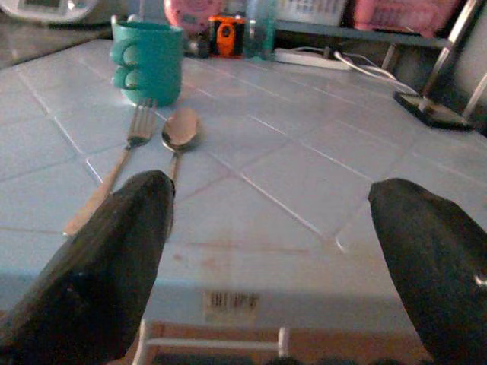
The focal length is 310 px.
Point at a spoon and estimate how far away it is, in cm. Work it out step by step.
Location: (179, 131)
Opposite edges: (162, 134), (188, 149)
Size in pixels = sqrt((188 - 162)^2 + (149 - 134)^2) = 30 px
Real size ≈ 2.9 cm
Depth = focal length * real size / size in pixels = 310 * 2.9 / 30 = 30.0 cm
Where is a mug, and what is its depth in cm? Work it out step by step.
Location: (146, 51)
Opposite edges: (112, 60), (180, 65)
Size in pixels = sqrt((180 - 112)^2 + (65 - 60)^2) = 68 px
Real size ≈ 7.6 cm
Depth = focal length * real size / size in pixels = 310 * 7.6 / 68 = 34.6 cm
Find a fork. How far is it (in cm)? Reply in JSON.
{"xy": [141, 129], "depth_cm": 31.3}
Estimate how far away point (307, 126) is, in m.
0.38
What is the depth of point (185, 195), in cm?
23.0
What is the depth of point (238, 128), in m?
0.35
